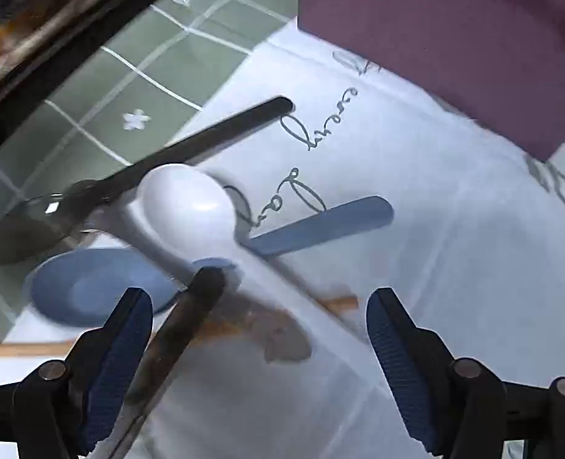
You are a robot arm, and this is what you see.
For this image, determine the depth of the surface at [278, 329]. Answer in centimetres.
14.5 centimetres
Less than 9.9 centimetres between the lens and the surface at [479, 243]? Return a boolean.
False
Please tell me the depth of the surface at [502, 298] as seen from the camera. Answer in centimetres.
15.2 centimetres
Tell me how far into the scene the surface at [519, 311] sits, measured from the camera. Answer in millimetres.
149 millimetres
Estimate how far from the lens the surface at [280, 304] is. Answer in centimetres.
15.0 centimetres
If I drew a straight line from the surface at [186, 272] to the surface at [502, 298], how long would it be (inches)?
5.6 inches
